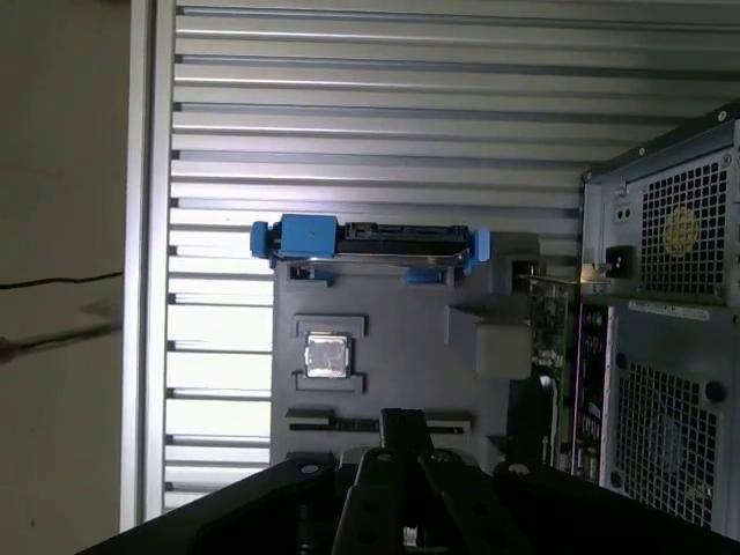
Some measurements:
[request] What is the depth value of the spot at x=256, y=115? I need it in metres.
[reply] 0.377 metres.
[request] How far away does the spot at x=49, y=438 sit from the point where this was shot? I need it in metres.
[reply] 1.184 metres.
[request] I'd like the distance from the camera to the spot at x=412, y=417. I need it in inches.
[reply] 5.8 inches.
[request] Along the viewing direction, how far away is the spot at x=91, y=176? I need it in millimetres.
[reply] 1191 millimetres.
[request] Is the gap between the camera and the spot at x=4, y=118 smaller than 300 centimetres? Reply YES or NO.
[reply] YES.
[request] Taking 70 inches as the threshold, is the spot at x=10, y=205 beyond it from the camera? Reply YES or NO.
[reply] NO.
